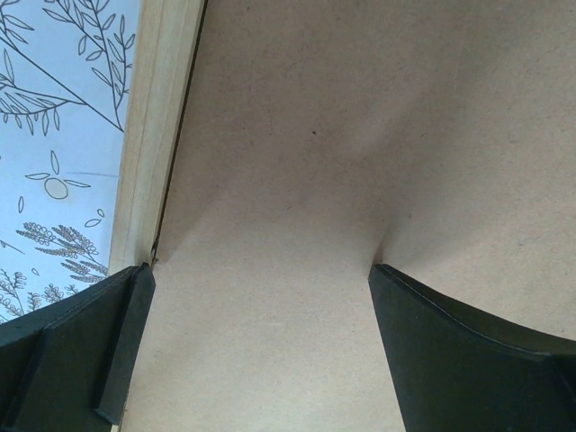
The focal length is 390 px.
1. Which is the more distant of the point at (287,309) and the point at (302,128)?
The point at (287,309)
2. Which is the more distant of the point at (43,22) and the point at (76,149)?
The point at (76,149)
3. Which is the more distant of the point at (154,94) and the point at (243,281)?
The point at (243,281)
